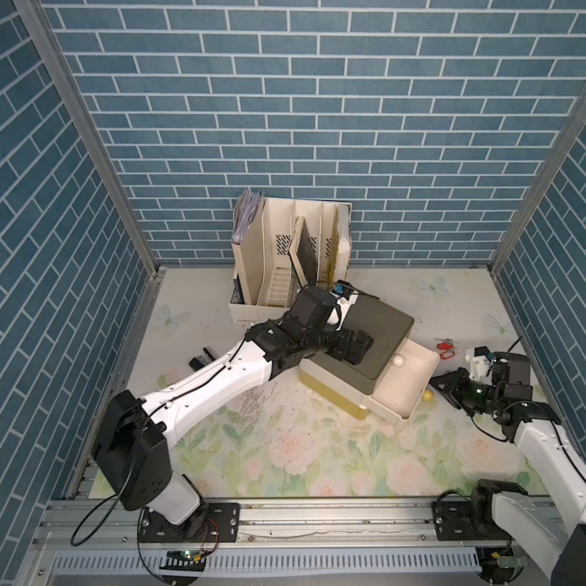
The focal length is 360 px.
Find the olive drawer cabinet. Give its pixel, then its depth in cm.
(350, 387), 79.8 cm
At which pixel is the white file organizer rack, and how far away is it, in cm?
(289, 247), 99.2 cm
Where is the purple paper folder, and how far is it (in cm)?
(242, 222), 90.8 cm
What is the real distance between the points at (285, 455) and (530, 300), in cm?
84.9
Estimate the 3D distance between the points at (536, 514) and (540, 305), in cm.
64.0
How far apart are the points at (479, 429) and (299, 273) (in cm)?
60.1
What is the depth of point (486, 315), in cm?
111.1
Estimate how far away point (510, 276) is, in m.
1.204
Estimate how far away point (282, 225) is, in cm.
111.8
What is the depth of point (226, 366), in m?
0.508
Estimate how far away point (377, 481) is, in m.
0.811
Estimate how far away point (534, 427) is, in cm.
56.4
